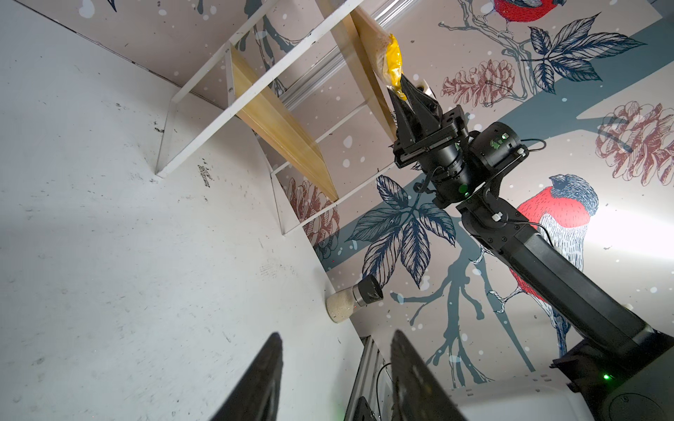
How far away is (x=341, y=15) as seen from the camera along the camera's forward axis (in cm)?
25.9

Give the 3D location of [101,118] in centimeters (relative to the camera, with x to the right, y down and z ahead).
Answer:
(-31.5, -11.0, 31.9)

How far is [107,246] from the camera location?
249mm

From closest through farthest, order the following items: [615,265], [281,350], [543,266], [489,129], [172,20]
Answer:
[281,350], [543,266], [489,129], [172,20], [615,265]

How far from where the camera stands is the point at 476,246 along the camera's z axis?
2.048 feet

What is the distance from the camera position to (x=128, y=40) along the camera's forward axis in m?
0.428

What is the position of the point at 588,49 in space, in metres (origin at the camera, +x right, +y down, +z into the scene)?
(0.586, -0.338, 0.546)

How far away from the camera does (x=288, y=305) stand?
17.88 inches

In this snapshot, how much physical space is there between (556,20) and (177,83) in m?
0.902

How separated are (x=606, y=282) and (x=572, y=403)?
433mm

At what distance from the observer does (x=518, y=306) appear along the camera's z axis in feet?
1.970

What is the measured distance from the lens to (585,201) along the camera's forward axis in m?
0.553

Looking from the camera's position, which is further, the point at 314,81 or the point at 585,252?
the point at 314,81

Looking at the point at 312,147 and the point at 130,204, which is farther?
the point at 312,147

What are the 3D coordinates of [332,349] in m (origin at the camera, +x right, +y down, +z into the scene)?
(-0.005, 0.289, 0.509)

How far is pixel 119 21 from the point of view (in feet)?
1.316

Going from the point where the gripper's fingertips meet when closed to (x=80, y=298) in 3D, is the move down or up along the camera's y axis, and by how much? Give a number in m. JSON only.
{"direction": "down", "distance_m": 0.027}

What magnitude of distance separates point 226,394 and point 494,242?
0.389 meters

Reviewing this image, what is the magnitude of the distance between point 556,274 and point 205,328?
1.504ft

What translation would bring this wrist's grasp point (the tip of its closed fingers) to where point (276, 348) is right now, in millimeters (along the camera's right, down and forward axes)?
(-20, -4, -10)

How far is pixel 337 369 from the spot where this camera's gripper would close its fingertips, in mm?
473

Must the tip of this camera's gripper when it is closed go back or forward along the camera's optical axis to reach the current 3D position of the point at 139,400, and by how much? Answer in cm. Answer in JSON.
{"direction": "forward", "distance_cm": 11.5}

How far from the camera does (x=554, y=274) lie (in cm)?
31.3

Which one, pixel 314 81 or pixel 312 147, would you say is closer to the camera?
pixel 312 147

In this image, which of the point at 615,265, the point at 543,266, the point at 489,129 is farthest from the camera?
the point at 615,265

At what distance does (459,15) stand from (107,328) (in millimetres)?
899

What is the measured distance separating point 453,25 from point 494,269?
61.6cm
